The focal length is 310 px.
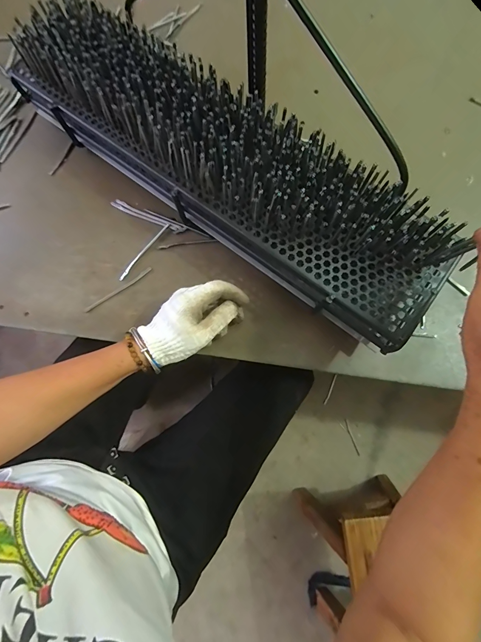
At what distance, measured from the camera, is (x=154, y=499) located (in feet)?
1.42

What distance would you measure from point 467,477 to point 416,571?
0.08m

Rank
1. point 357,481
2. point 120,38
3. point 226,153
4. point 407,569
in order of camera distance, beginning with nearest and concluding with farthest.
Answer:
point 407,569, point 226,153, point 120,38, point 357,481

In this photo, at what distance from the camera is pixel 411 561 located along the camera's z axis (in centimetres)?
25.3

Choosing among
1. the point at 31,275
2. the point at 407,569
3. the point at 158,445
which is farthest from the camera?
the point at 158,445

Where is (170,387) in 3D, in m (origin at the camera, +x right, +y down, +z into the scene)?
(-0.204, 0.192, 0.920)

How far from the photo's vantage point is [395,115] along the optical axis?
1.665 feet

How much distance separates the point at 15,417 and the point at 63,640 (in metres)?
0.18

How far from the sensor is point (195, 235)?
443 mm

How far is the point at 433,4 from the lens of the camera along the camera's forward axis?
537mm

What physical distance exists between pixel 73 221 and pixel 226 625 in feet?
3.30

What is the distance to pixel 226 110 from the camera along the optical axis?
0.33m

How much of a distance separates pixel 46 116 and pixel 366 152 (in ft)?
1.72

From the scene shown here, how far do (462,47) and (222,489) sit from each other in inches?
31.36

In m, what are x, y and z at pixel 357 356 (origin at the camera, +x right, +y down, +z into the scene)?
(0.157, 0.047, 0.421)

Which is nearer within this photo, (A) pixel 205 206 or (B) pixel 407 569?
(B) pixel 407 569

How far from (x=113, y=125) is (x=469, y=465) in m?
0.50

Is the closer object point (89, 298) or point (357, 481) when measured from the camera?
point (89, 298)

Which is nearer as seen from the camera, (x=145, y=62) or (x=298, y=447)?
(x=145, y=62)

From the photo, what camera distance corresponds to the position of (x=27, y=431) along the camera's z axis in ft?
1.02

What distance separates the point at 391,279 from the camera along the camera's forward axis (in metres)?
0.34

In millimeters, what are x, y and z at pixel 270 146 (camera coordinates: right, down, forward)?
(31, -184, 326)

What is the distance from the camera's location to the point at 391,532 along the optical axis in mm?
280
